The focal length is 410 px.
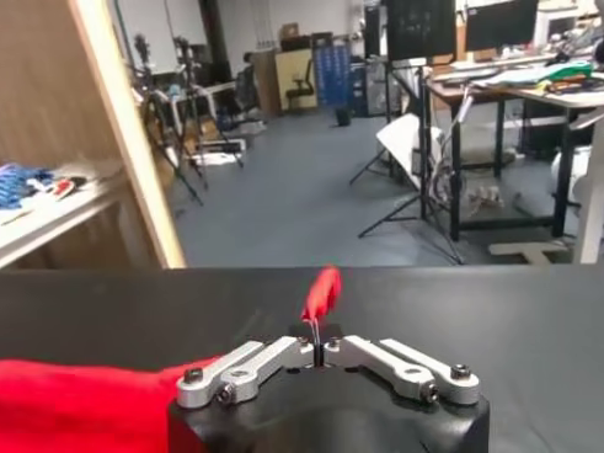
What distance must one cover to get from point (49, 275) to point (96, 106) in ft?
3.100

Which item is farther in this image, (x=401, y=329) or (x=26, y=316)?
(x=26, y=316)

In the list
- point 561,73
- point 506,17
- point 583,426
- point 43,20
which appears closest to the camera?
point 583,426

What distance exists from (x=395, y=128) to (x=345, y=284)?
9.011 feet

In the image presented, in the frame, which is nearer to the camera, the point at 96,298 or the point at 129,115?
the point at 96,298

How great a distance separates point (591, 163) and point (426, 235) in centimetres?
97.6

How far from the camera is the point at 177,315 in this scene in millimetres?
412

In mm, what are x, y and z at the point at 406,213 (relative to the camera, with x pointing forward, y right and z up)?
(2511, 640, 79)

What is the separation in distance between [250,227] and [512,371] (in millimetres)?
2460

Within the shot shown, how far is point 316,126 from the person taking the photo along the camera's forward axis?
18.936ft

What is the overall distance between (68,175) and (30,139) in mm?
477

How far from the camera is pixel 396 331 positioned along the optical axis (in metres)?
0.343

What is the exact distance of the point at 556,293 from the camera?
0.361 m

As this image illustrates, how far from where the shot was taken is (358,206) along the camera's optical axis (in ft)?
9.029

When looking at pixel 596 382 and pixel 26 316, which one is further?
pixel 26 316

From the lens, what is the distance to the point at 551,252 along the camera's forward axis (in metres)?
1.833

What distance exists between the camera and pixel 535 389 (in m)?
0.271

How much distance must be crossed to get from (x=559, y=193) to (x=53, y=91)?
2112 mm

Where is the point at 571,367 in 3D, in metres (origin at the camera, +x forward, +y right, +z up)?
(0.283, 0.187, -0.098)

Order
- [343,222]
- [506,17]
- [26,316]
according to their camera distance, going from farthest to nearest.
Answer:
[506,17]
[343,222]
[26,316]

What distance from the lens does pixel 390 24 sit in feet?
6.108

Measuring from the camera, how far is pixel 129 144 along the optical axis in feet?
3.148

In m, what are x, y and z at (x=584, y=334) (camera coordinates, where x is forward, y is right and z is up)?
(0.311, 0.216, -0.082)
